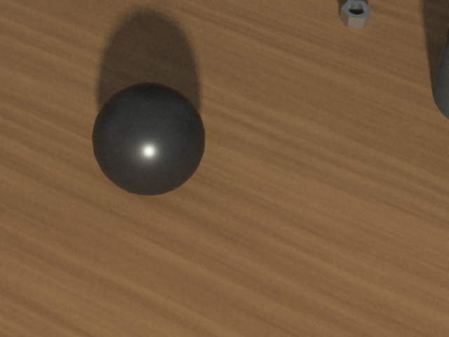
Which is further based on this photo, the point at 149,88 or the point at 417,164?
the point at 417,164

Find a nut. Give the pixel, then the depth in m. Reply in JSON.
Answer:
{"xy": [353, 10], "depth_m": 0.601}

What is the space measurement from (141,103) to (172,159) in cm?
3.1

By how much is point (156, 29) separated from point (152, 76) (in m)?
0.04

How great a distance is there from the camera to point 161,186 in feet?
1.57

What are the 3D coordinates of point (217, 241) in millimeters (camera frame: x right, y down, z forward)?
(-3, 37, 490)

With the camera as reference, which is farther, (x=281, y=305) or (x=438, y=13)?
(x=438, y=13)

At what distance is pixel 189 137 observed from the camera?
0.47 metres

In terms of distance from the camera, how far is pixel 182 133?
47.2 cm

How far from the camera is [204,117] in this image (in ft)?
1.78

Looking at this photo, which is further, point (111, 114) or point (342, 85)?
point (342, 85)

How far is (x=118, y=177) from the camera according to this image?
478mm

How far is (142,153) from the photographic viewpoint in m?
0.47

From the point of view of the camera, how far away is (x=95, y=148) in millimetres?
483

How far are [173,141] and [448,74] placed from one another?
0.537 ft

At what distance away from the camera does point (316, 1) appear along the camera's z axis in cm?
61.0

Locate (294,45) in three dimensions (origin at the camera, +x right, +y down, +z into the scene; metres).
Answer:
(0.041, -0.073, 0.583)
